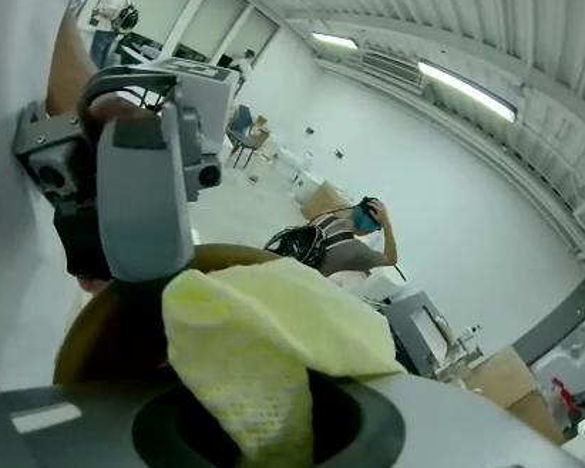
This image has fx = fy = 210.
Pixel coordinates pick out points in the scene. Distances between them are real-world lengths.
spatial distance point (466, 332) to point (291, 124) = 5.21m
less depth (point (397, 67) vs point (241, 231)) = Point (241, 231)
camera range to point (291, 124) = 4.97m
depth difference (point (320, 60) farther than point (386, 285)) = 1.32m
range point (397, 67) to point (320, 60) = 2.24m
